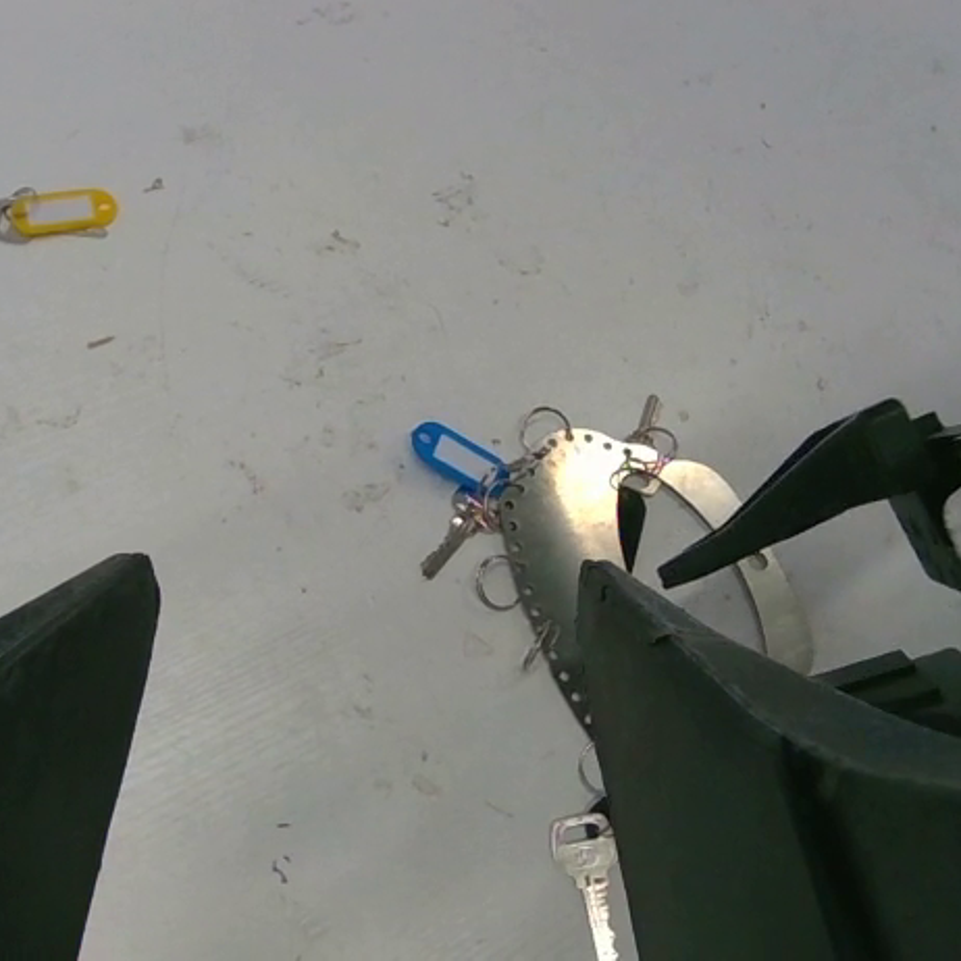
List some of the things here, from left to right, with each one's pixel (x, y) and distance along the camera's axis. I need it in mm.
- blue key tag: [442, 448], 402 mm
- silver metal key: [466, 521], 392 mm
- silver metal key: [585, 847], 345 mm

